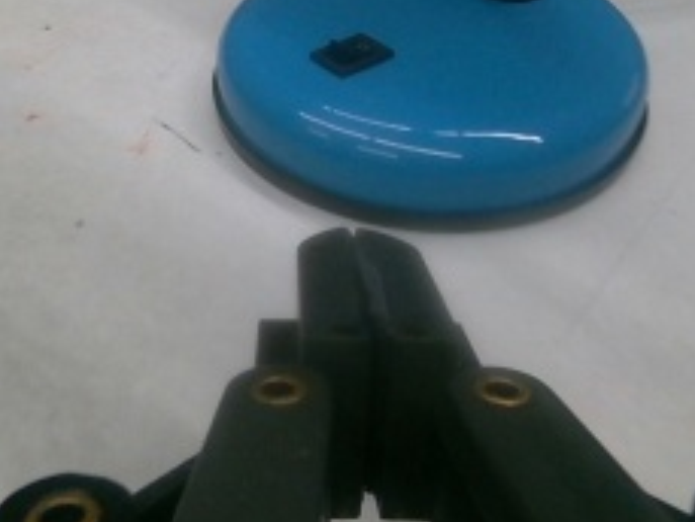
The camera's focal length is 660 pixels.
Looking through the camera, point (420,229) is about 18.7 cm away.
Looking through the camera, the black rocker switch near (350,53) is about 20.0 cm away.
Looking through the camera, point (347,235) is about 10.6 cm away.
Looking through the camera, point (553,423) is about 6.7 cm away.
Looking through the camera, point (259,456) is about 6.1 cm away.
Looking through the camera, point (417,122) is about 17.9 cm away.
